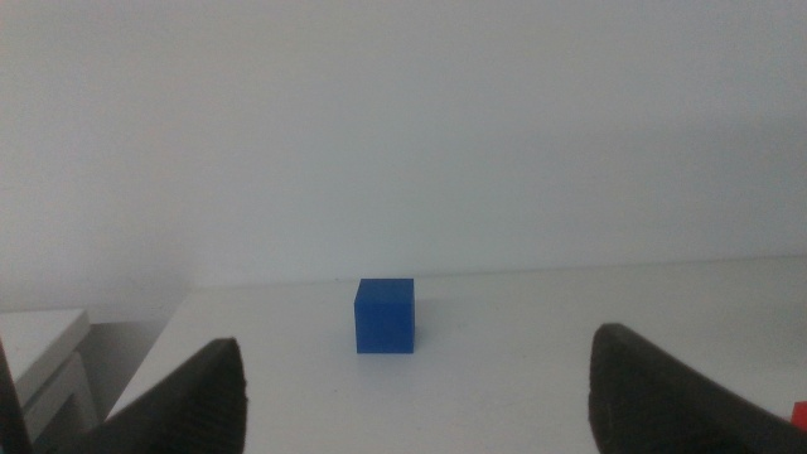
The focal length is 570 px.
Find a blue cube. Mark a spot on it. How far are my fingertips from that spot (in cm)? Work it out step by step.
Where the fingertips would meet: at (422, 375), depth ≈ 11.9 cm
Blue cube: at (385, 295), depth ≈ 51.1 cm
Ahead = object depth - fingertip depth = 51.1 - 11.9 = 39.2 cm
Right of the fingertips ≈ -2.0 cm
Down from the fingertips ≈ 3.0 cm
Total distance = sqrt(ahead^2 + right^2 + down^2) = sqrt(39.2^2 + (-2.0)^2 + 3.0^2) = 39.4 cm
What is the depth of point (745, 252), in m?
0.677
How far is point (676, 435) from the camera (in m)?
0.086
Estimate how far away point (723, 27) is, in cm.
59.1
